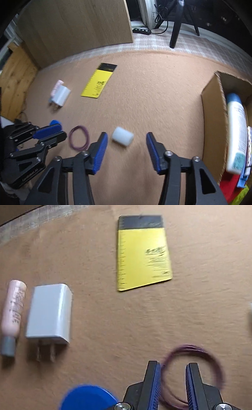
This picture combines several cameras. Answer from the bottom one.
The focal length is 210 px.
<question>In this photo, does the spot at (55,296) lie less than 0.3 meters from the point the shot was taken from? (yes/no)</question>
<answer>yes</answer>
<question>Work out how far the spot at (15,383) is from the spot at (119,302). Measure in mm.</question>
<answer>approx 123 millimeters</answer>
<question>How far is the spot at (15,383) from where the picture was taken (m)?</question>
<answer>Close to 0.163 meters.</answer>
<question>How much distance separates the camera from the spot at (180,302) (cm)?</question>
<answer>Its depth is about 17.6 centimeters.</answer>
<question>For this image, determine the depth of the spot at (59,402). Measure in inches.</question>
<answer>Around 6.0 inches.</answer>
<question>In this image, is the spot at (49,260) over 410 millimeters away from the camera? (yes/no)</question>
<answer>no</answer>
